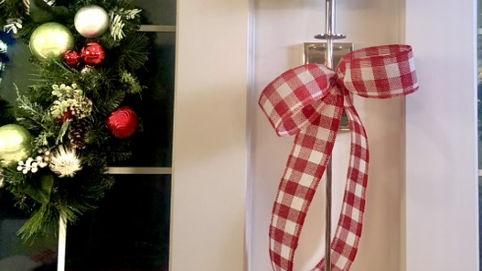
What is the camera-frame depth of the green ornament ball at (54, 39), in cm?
137.7
